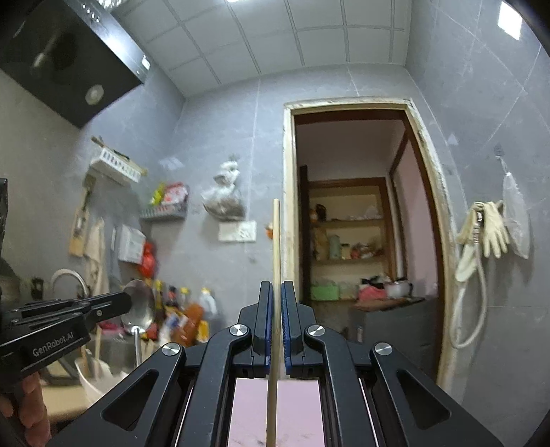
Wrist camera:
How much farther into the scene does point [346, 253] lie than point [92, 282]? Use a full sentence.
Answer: Point [346, 253] is farther from the camera than point [92, 282] by 1434 mm.
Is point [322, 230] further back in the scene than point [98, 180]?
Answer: Yes.
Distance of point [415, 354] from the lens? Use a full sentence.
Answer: Looking through the camera, point [415, 354] is about 878 mm away.
